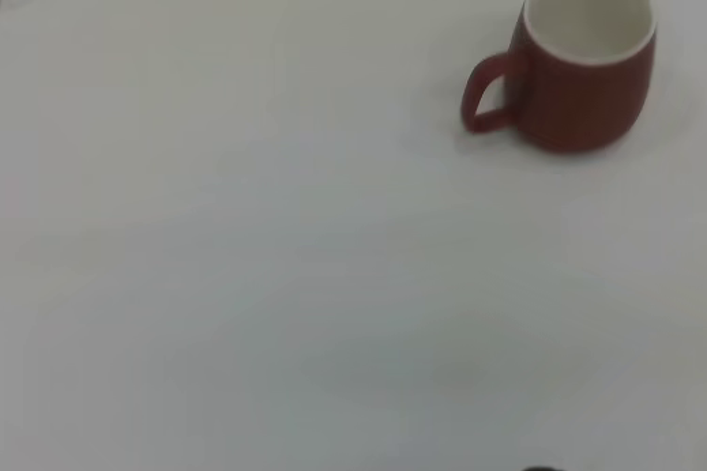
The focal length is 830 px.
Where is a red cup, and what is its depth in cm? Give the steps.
Pixel: (575, 67)
Edges: (470, 76), (650, 76)
Span in pixels = 650 - 470 = 180 px
Real span ≈ 10.7 cm
Depth = focal length * real span / span in pixels = 830 * 10.7 / 180 = 49.3 cm
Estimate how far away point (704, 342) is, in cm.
48.5
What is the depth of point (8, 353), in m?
0.51
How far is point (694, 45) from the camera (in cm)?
58.6
